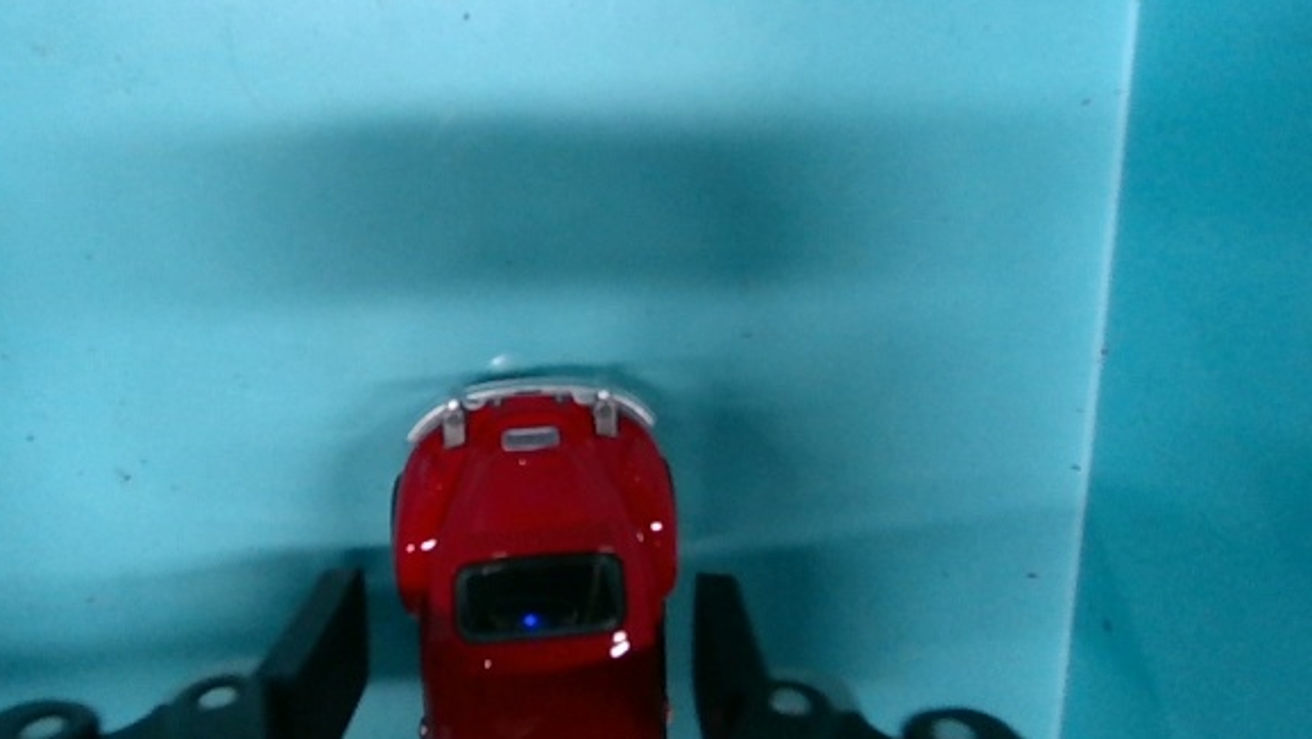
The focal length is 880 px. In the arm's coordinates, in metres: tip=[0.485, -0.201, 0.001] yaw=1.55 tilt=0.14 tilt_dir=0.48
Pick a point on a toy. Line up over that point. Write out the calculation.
Toy: at (535, 595)
Spot straight below the gripper: (534, 619)
Gap right in the image ≈ 0.000 m
Gap up in the image ≈ 0.027 m
Image right, in the arm's axes = (cos(yaw), sin(yaw)) = (cos(1.55), sin(1.55)) = (0.021, 1.000)
Image up, in the arm's axes = (-sin(yaw), cos(yaw)) = (-1.000, 0.021)
Move = gap right × image right + gap up × image up = 0.000 × (0.021, 1.000) + 0.027 × (-1.000, 0.021) = (-0.027, 0.001) m
New position = tip + move = (0.485, -0.201) + (-0.027, 0.001) = (0.458, -0.200) m
Length of the move = √((-0.027)² + 0.001²) = 0.027 m
Lined up to begin with (within 0.02 m)? 0.027 ≥ 0.02, so no
